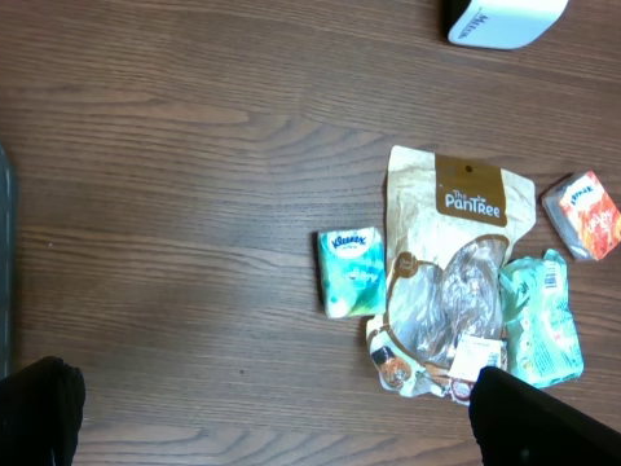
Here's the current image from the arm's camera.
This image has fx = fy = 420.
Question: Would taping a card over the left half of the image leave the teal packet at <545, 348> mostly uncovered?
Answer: yes

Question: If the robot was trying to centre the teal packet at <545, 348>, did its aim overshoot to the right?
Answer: no

